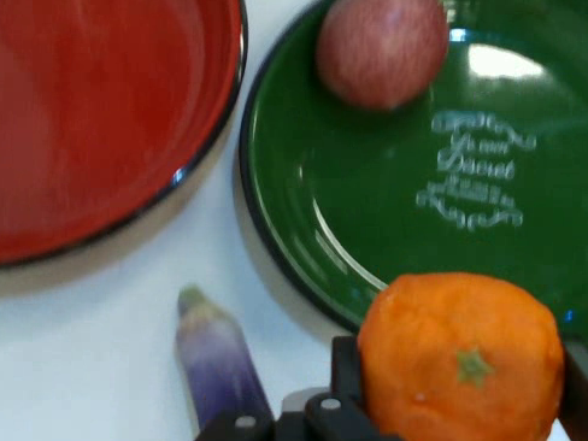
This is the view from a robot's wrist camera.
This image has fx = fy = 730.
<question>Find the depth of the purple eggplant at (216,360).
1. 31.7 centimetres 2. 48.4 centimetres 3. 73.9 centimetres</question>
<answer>1</answer>
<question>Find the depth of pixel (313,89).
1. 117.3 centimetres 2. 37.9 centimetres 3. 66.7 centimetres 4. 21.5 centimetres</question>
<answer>2</answer>
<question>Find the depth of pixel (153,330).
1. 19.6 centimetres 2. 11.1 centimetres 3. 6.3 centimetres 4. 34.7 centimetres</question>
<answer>4</answer>
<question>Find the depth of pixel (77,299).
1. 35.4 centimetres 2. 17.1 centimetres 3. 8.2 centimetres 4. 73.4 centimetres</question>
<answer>1</answer>
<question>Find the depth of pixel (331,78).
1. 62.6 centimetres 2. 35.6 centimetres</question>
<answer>2</answer>
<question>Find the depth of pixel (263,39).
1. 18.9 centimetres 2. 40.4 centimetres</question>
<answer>2</answer>
